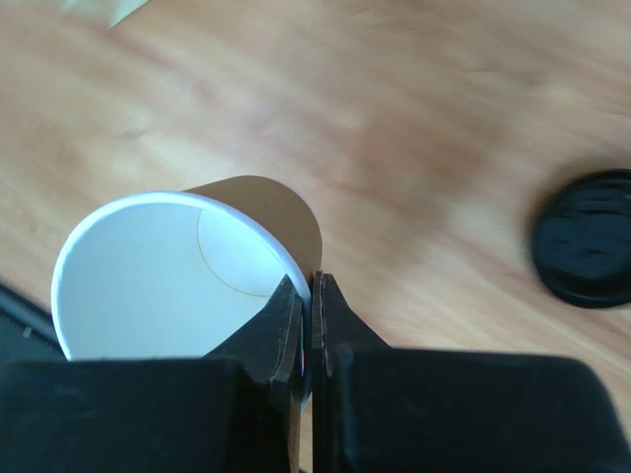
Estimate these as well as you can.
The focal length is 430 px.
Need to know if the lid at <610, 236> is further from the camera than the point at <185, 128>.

nope

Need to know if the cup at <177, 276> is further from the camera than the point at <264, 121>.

nope

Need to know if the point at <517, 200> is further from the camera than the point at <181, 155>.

nope

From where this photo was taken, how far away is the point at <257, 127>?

30.9 cm

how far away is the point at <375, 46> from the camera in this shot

27.6 cm

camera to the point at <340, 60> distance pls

28.3 cm

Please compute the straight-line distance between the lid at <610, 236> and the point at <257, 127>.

24.3 cm

